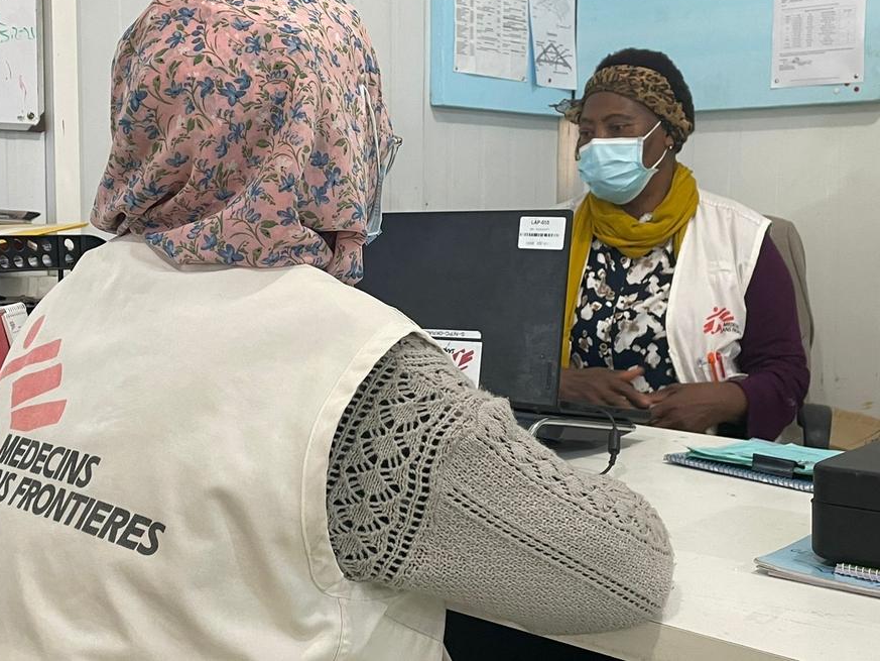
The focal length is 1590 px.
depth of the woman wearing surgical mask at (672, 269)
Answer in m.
2.72 m

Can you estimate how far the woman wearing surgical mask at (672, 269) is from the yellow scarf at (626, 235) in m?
0.10 m

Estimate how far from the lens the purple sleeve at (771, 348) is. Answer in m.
2.65 m

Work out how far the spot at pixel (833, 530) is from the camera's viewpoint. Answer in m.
1.65 m

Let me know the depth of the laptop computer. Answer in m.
2.07 m

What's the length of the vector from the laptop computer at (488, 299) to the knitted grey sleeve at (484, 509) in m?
0.60 m

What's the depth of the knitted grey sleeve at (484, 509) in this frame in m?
1.50 m

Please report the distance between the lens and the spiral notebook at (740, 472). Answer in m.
1.99 m

